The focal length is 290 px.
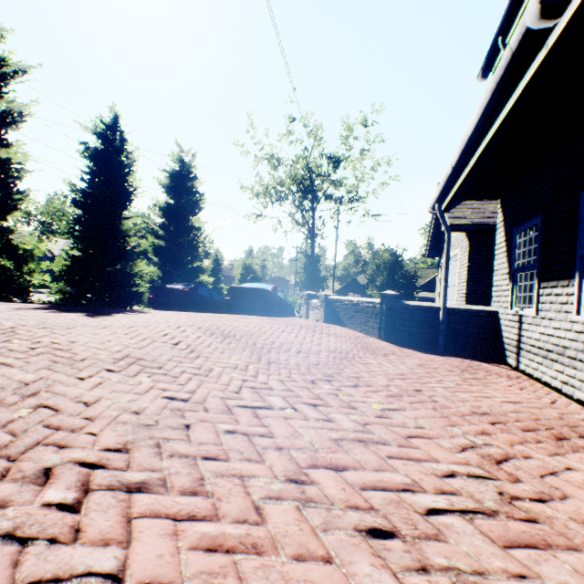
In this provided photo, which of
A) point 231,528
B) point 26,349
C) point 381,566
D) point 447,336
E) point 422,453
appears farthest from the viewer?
point 447,336

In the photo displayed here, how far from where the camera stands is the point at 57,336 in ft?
14.3

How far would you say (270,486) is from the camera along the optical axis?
163 cm

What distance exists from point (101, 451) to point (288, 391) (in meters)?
1.73

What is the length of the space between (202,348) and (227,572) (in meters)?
3.52

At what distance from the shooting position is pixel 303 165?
107ft

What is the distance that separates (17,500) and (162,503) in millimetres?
666

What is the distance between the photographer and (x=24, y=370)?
297 cm

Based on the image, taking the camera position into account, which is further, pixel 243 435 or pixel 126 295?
pixel 126 295

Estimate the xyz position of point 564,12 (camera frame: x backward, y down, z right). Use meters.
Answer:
(-2.16, -2.07, 2.02)

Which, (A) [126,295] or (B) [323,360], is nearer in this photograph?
(B) [323,360]

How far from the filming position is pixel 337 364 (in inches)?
174

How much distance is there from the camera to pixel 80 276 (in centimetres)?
1409

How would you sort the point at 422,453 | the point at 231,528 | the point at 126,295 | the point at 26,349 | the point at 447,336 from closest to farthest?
1. the point at 231,528
2. the point at 422,453
3. the point at 26,349
4. the point at 447,336
5. the point at 126,295

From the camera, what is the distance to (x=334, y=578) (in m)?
1.14

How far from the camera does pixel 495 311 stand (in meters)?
6.23

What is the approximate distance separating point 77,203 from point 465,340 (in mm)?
17053

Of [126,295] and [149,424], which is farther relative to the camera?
[126,295]

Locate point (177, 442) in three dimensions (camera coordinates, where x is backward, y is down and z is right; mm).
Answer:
(-1987, 1022, -779)

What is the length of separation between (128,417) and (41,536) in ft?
3.50

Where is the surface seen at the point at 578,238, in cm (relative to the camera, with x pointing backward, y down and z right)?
(-368, -67, 361)

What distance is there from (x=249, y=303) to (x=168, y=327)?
15.9 ft

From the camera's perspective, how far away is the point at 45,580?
104 cm
